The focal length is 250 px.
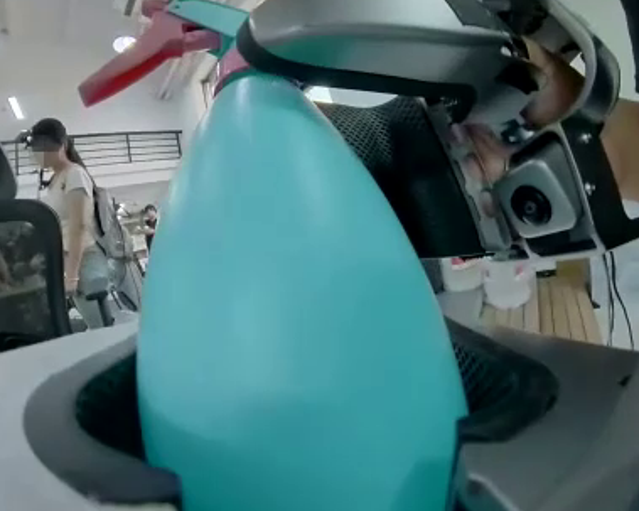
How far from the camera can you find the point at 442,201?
111 millimetres

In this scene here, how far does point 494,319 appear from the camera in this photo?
1446 millimetres

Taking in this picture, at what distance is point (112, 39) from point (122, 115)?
64.36 inches

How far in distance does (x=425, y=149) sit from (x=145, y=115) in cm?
655.0

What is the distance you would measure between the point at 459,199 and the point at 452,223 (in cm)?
1.1

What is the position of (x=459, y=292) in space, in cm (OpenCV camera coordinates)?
(97.5, 28.9, 170.9)

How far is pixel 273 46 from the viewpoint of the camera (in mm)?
47

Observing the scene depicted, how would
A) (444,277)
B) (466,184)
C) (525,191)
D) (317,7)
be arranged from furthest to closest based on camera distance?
(444,277)
(466,184)
(525,191)
(317,7)

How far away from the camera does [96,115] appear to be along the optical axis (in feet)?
11.85

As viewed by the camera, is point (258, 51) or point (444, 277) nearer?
point (258, 51)

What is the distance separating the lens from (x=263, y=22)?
4.5 centimetres

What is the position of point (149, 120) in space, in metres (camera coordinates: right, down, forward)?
(-3.887, -2.895, 4.471)

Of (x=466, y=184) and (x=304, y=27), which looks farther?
(x=466, y=184)

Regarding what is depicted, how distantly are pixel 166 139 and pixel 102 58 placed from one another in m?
2.32

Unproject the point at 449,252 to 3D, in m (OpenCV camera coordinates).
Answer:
(0.061, 0.000, 0.114)

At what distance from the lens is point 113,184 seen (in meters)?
4.23

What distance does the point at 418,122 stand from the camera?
10.7 cm

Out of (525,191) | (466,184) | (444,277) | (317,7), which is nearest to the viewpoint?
(317,7)

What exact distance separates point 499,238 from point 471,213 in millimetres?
17

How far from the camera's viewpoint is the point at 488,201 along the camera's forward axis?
10.1 centimetres

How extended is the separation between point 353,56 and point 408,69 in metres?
0.02

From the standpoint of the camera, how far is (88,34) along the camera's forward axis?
2.44 metres
